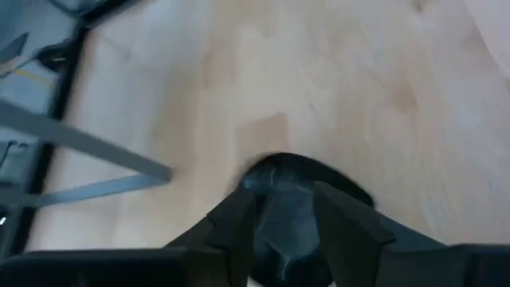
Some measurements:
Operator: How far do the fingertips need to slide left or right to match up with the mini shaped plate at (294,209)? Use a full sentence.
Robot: Lining my fingers up with the mini shaped plate at (294,209) takes a sideways move of 0.5 inches to the right.
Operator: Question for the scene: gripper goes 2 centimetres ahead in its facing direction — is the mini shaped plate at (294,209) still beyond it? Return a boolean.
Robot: true
